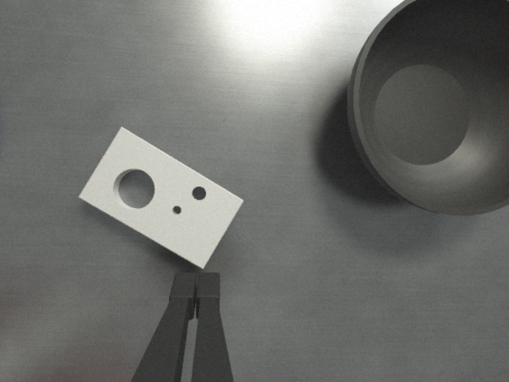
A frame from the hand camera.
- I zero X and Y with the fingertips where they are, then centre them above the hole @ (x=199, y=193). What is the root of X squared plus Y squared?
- 3.9 cm
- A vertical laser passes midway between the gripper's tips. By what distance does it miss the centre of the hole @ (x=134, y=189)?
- 5.3 cm
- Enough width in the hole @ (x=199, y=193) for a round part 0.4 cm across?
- Yes
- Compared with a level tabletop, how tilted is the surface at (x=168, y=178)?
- 0 deg
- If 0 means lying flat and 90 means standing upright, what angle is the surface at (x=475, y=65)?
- 33 deg
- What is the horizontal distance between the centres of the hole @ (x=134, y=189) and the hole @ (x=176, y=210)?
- 2.5 cm
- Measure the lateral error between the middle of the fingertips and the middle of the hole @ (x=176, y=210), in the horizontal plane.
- 3.2 cm
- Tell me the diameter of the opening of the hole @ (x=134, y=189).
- 2.2 cm
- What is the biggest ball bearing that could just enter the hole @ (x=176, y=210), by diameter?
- 0.5 cm
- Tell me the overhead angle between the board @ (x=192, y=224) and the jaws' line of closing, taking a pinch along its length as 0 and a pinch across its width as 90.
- 31 deg
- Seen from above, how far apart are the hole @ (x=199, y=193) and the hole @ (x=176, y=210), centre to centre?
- 1.5 cm
